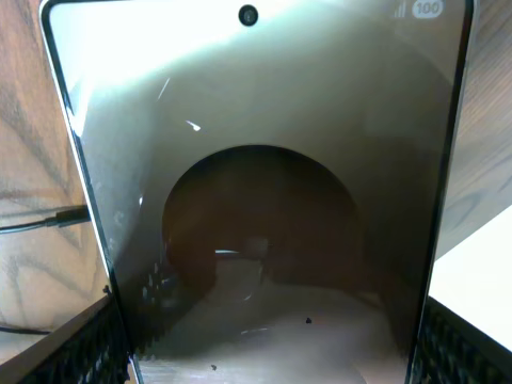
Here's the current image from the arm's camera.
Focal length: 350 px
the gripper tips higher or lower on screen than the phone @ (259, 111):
lower
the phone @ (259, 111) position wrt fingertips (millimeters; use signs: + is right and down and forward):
(-2, -57, -5)
